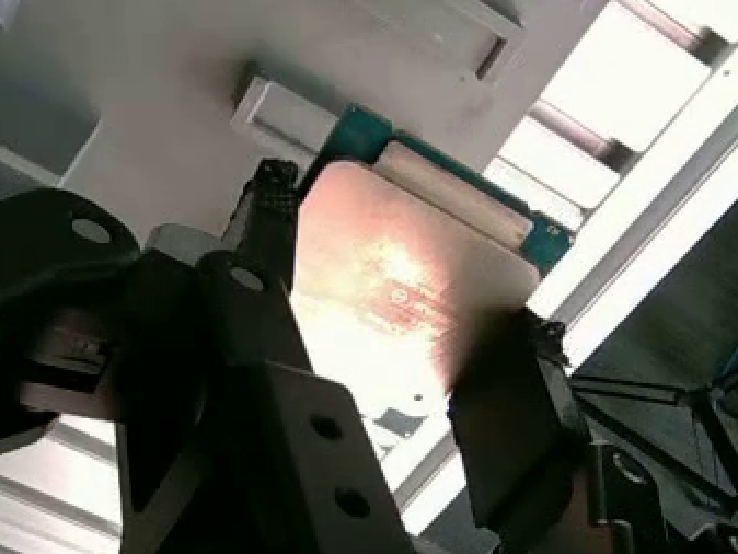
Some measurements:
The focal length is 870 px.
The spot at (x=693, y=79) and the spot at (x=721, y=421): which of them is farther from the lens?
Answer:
My answer is the spot at (x=721, y=421).
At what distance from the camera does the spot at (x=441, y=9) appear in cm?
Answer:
The spot at (x=441, y=9) sits about 23.6 cm away.
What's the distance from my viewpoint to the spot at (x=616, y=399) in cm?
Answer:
Depth: 127.8 cm.
